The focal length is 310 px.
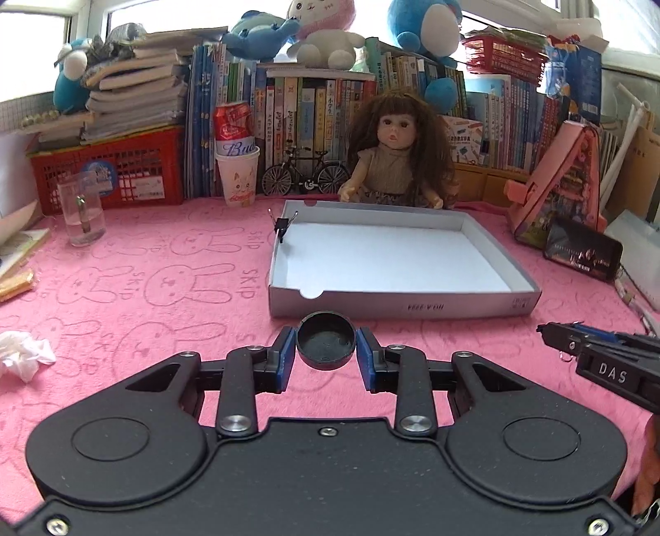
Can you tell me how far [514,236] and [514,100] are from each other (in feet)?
1.16

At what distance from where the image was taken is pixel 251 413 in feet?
0.21

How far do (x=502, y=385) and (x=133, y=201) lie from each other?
0.64 m

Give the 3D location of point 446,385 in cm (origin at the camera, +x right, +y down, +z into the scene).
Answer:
(4.0, 4.3, 9.2)

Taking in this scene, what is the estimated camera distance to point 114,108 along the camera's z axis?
409 mm

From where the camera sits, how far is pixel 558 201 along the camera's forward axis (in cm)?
42.9

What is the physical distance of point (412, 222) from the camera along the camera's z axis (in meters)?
0.48

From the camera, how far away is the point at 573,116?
0.54 metres

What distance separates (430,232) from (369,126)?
205 millimetres

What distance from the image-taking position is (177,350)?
0.768ft

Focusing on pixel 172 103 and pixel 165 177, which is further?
pixel 165 177

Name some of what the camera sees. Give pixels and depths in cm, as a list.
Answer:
- box (402, 303): 28.0 cm
- black cap (325, 339): 16.0 cm
- pink rabbit-print cloth (144, 280): 31.3 cm

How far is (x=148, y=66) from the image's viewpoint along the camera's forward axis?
0.39m

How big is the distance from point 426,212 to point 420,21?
16.24 inches

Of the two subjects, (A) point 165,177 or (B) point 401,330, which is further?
(A) point 165,177

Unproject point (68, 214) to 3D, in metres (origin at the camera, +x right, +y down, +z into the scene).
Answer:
(-0.397, -0.070, 0.342)

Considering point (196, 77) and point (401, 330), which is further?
point (196, 77)

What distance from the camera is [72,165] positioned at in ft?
1.46
